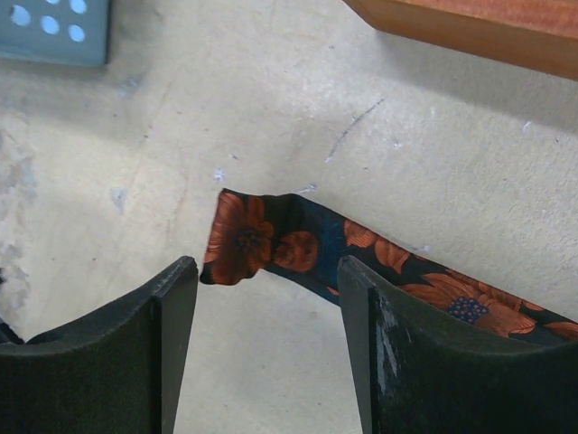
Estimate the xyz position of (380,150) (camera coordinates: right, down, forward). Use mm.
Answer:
(38, -28, 168)

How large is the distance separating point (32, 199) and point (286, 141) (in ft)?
0.765

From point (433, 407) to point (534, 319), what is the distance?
3.90 inches

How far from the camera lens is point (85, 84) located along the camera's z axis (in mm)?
253

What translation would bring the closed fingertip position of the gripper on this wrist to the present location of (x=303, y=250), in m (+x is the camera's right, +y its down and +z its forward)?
(0.015, -0.003, 0.030)

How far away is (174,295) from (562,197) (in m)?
0.134

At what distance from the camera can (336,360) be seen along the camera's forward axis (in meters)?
0.190

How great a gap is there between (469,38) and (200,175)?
14.2 cm

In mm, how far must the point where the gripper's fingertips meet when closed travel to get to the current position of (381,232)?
54

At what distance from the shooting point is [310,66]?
0.584ft

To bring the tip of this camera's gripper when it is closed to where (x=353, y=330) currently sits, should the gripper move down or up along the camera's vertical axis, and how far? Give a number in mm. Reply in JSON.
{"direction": "down", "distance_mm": 18}

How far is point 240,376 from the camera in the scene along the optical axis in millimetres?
220

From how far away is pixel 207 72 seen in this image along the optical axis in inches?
8.08

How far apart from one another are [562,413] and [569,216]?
4.76 inches

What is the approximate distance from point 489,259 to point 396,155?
2.13 inches

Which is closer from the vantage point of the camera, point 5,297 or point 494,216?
point 494,216

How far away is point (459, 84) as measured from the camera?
0.151m

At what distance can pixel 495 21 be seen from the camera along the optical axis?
10.2 cm

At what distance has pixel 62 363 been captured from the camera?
0.052m

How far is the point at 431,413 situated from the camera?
6.6cm

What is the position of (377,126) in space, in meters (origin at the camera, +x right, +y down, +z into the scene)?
(0.037, -0.038, 0.167)

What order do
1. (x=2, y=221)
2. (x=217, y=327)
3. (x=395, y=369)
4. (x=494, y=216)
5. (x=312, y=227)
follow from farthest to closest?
(x=2, y=221), (x=217, y=327), (x=312, y=227), (x=494, y=216), (x=395, y=369)

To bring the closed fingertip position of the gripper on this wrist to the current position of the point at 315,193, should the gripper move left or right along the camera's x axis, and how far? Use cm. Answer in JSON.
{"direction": "right", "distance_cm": 2.1}

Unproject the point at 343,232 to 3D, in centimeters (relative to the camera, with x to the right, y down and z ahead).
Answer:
(2.4, 0.7, 17.4)

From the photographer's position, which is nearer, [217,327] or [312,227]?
[312,227]

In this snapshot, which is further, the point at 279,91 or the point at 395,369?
the point at 279,91

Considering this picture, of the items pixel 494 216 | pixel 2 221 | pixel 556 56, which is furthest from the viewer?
pixel 2 221
